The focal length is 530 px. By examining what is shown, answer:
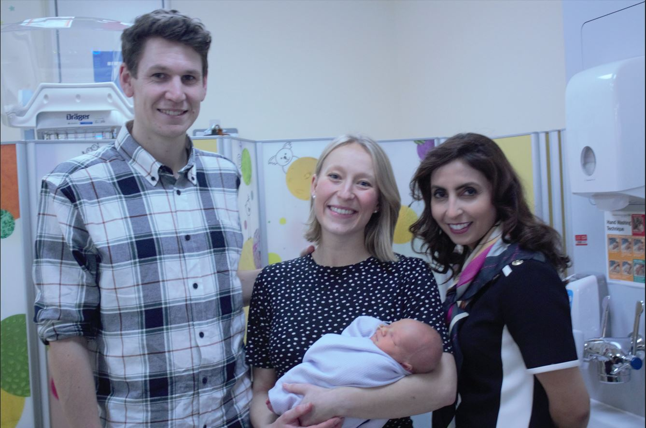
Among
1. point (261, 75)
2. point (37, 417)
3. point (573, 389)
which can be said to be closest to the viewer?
point (573, 389)

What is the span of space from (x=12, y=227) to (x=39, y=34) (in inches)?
71.9

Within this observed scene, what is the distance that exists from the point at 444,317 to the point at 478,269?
0.16 metres

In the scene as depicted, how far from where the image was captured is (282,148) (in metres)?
2.42

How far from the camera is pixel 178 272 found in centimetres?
137

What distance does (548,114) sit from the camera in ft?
9.21

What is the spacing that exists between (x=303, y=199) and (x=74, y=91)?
102 cm

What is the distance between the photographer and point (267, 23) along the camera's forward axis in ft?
13.2

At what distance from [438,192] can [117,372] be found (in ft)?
3.20

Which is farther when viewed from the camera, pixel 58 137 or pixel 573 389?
pixel 58 137

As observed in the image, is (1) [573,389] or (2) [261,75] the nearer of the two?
(1) [573,389]

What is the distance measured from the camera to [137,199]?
1362 millimetres

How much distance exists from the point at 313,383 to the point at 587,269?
46.0 inches

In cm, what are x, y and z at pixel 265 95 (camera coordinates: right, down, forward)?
(-44, -89, 402)

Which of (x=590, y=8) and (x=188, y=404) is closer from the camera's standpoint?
(x=188, y=404)

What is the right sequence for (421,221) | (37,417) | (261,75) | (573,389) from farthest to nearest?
(261,75), (37,417), (421,221), (573,389)

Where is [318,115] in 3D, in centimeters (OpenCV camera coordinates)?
(-4, -76, 415)

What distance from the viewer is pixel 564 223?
236 cm

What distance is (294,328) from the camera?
1417 millimetres

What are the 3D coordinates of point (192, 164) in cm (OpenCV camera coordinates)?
(-36, -14, 147)

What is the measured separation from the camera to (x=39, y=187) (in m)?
2.04

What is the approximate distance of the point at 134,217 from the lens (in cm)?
134

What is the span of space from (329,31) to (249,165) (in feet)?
7.27
